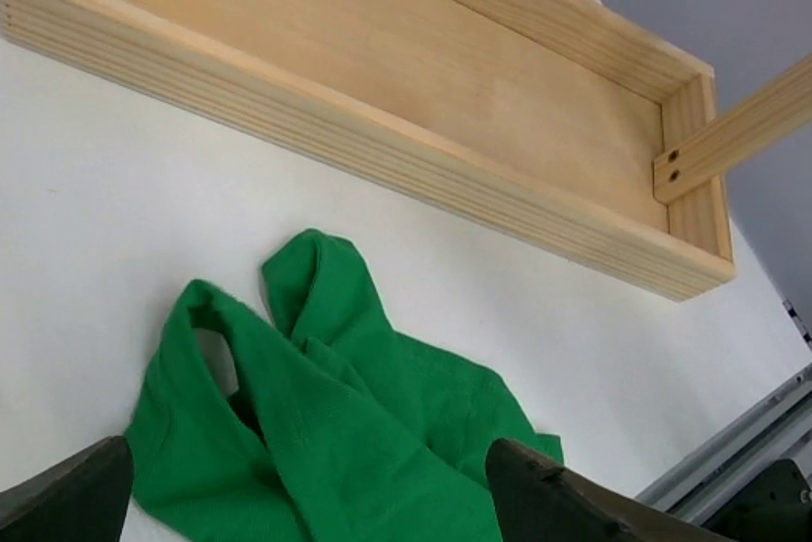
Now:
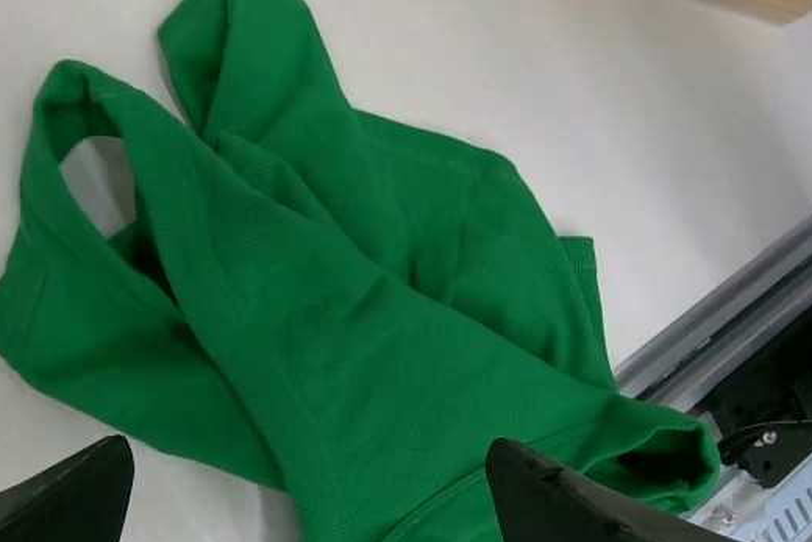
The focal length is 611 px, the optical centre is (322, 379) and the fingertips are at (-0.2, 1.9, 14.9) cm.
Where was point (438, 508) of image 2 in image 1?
out of view
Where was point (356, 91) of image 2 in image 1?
[393, 318]
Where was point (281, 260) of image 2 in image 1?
[349, 427]
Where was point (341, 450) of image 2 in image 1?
out of view
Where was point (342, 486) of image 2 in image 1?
out of view
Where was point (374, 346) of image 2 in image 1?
[408, 499]
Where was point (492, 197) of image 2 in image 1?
[487, 400]
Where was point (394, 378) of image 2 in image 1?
[421, 527]
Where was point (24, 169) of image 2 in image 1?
[160, 348]
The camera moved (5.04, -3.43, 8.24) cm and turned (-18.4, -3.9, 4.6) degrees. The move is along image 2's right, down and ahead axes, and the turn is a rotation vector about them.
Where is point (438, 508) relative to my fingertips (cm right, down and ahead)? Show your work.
In image 1: out of view, so can't triangulate
Depth by eye ≈ 27.4 cm
Right of the camera = (x - centre x) × depth / focal length = (438 - 322) × 27.4 / 611 = 5.2 cm
Down from the camera = (y - centre y) × depth / focal length = (508 - 379) × 27.4 / 611 = 5.8 cm
Offset = (right, down, depth) - fingertips = (5.2, 5.8, 27.4) - (-0.2, 1.9, 14.9) = (5.4, 3.9, 12.5) cm
If I closed now, would that point be between the fingertips? no
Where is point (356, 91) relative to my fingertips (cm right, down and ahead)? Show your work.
In image 1: (393, 318)
Lens distortion: small
With the camera's turn undone = (393, 318) rotated by (18.4, 3.9, -4.6) degrees = (430, 96)
Parallax in x = 430 - 356 = 74 px
Pixels from centre = 430 - 322 = 108 px
Depth = (focal length × move right - pixels from centre × move ahead) / parallax = (611 × 5.04 - 108 × 8.24) / 74 = (3079.44 - 889.92) / 74 = 2189.52 / 74 = 29.6 cm
Right of the camera ≈ 1.7 cm
Down from the camera ≈ -14.1 cm
Offset = (right, down, depth) - fingertips = (1.7, -14.1, 29.6) - (-0.2, 1.9, 14.9) = (1.9, -16.0, 14.7) cm
If I closed now, would that point be between the fingertips? no
